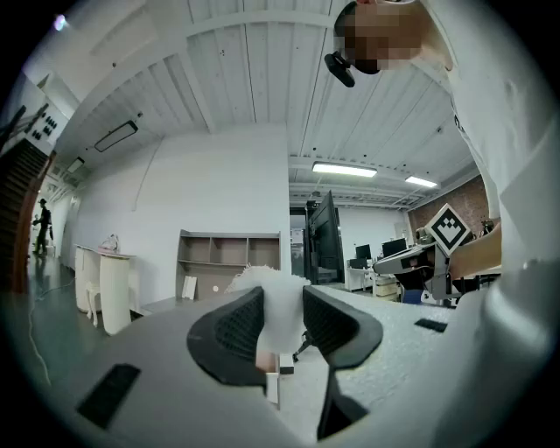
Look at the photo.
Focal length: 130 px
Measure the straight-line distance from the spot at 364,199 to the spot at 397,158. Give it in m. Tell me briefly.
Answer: Roughly 1.84 meters in a straight line.
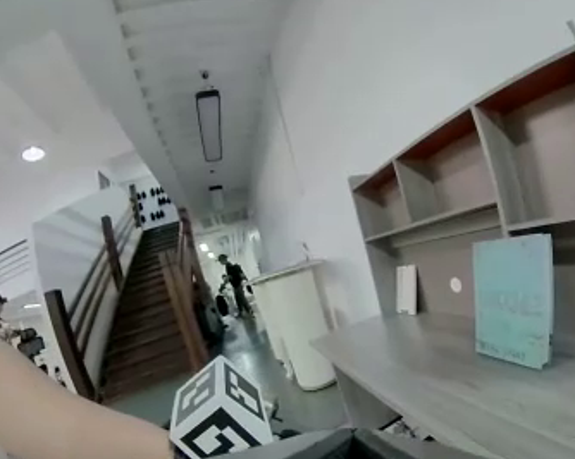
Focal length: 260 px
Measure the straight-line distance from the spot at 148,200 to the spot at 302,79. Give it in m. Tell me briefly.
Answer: Roughly 6.91 meters in a straight line.
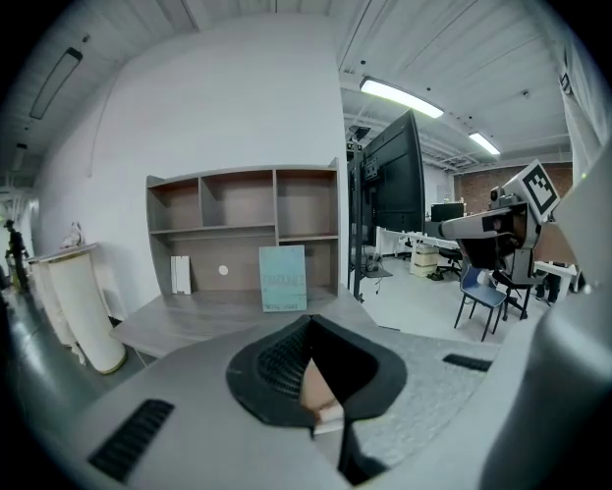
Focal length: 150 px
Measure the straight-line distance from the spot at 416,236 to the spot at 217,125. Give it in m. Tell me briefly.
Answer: Roughly 3.11 meters in a straight line.
